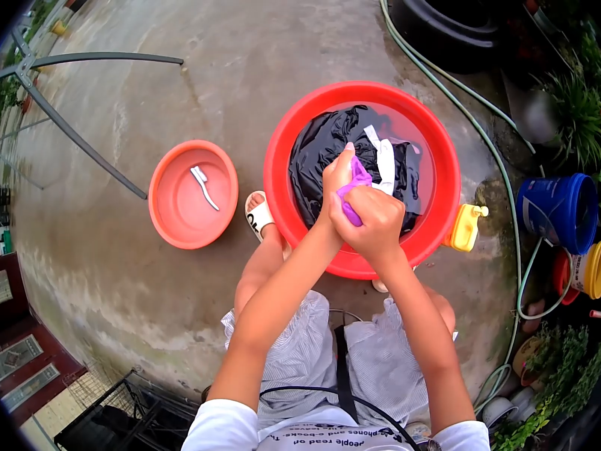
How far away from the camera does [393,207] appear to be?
0.236 m

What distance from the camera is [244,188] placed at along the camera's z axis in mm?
855

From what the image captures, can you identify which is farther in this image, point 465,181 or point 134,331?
point 134,331

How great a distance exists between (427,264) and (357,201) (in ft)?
2.341

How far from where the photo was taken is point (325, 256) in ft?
0.927

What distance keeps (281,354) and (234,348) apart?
0.113 meters

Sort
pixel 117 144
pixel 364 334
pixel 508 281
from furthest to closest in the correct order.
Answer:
pixel 117 144 > pixel 508 281 > pixel 364 334

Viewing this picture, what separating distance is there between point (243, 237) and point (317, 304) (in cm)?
43.5

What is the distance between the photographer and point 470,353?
76.1 centimetres

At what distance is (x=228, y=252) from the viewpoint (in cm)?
85.0

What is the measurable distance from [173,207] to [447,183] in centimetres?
96.7

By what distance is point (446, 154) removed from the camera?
0.590m

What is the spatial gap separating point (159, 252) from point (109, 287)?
53.8 centimetres

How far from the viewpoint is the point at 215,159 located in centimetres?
80.1

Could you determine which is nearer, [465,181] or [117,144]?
[465,181]

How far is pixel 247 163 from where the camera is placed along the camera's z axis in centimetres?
84.9

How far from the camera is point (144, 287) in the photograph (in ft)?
3.073

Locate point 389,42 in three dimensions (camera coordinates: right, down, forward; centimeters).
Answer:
(39.0, -81.3, 73.2)

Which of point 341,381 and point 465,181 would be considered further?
point 465,181

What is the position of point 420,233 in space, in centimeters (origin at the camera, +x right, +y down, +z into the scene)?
(36.6, 2.6, 64.0)

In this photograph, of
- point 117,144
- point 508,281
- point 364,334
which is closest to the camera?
point 364,334

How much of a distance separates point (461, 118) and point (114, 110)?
1.813 meters

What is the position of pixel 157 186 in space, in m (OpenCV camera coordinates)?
(-0.544, -0.145, 0.749)
